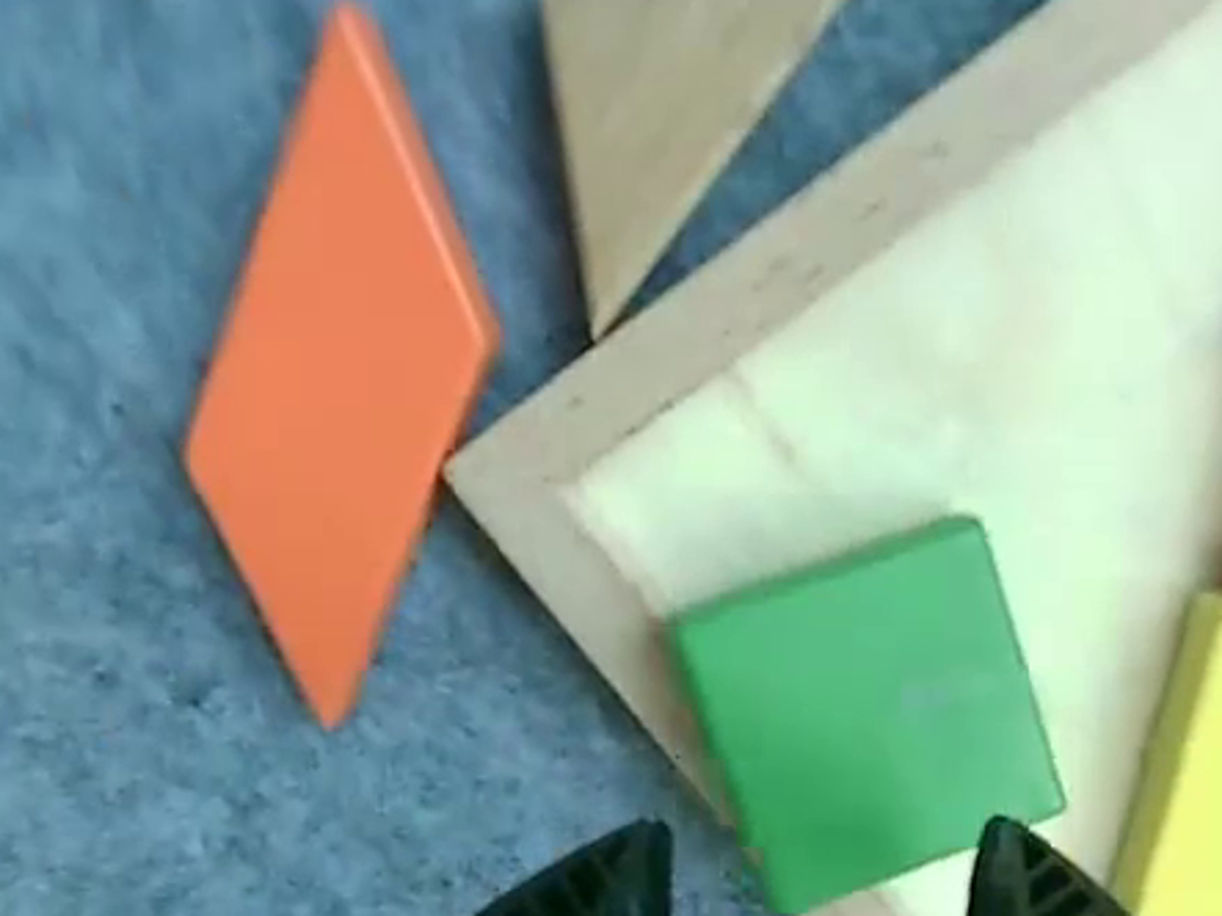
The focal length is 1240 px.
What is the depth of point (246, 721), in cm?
14.7
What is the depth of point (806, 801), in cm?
13.3
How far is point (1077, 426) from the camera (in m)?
0.14
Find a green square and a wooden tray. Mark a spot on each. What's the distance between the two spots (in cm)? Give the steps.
Green square: at (870, 707), depth ≈ 13.1 cm
Wooden tray: at (806, 255), depth ≈ 12.3 cm
Difference across the image ≈ 4.6 cm
Depth difference = 13.1 − 12.3 = 0.8 cm
Total distance = √(difference across the image² + depth difference²) = √(4.6² + 0.8²) = 4.7 cm
